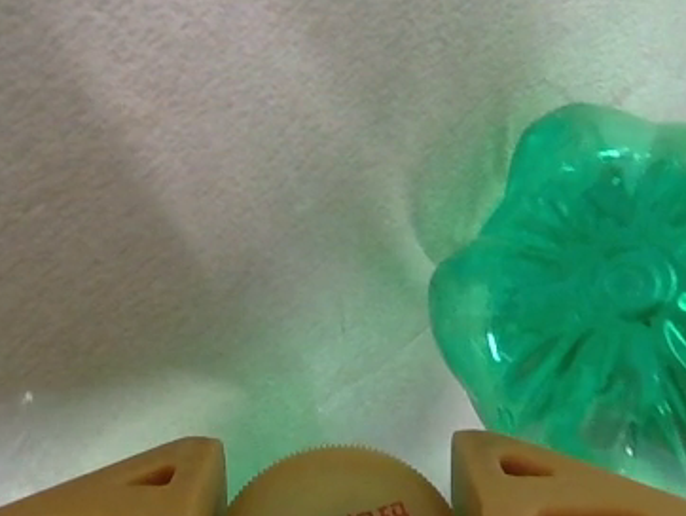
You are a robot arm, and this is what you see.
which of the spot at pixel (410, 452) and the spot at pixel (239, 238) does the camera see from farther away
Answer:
The spot at pixel (410, 452)
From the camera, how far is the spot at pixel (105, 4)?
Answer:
6.3 centimetres
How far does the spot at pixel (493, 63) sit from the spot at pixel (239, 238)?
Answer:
4.4 centimetres
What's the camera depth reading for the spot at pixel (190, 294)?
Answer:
9.3 centimetres
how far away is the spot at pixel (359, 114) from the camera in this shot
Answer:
9.2 centimetres
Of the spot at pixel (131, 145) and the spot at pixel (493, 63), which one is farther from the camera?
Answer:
The spot at pixel (493, 63)
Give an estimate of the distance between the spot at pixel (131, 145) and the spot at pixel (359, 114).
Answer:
3.1 centimetres
